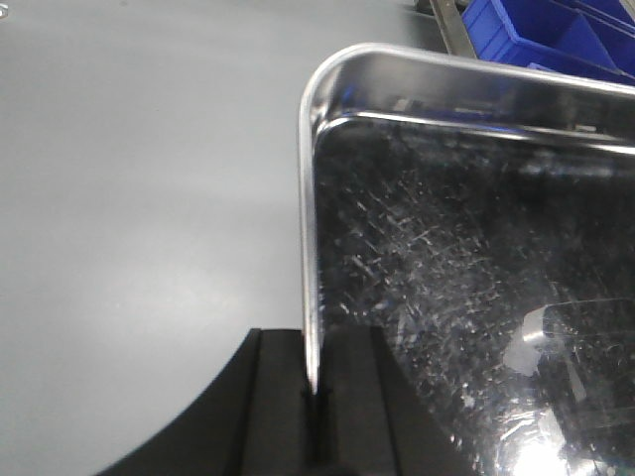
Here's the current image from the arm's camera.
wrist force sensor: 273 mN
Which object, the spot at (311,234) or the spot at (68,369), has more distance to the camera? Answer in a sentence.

That would be the spot at (68,369).

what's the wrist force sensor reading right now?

the wrist force sensor reads 273 mN.

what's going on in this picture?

a gripper with dark fingers is right over the edge of a shiny, dark metallic tray or container on a plain grey surface, with something blue in the top right corner.

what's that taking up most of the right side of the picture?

it's a shiny metallic tray or container with a rounded corner and a dark-looking inside.

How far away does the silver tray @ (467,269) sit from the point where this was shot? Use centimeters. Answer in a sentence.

It's about 23.5 cm away.

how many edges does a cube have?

twelve edges

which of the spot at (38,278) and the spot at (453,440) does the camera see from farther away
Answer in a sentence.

The spot at (38,278) is more distant.

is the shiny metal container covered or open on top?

open on top

